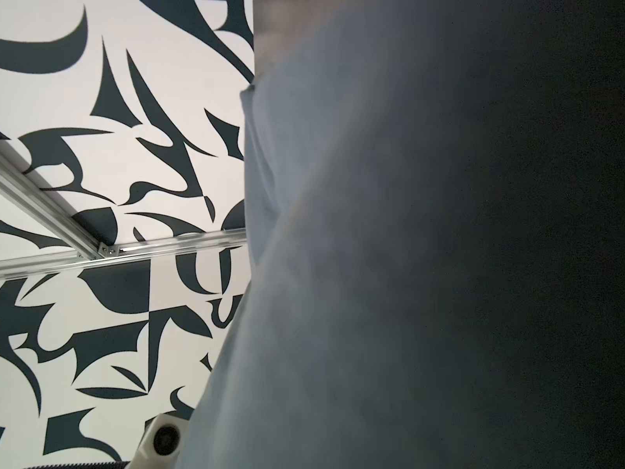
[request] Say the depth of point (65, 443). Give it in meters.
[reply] Approximately 0.467 meters.
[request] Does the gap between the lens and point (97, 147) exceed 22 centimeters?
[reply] Yes.
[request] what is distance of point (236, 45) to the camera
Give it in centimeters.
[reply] Approximately 33.5 centimeters.
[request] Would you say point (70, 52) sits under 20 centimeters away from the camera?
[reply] No.
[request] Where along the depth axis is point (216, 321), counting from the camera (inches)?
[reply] Approximately 24.0 inches.
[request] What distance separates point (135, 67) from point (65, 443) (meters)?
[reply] Approximately 0.633 meters.
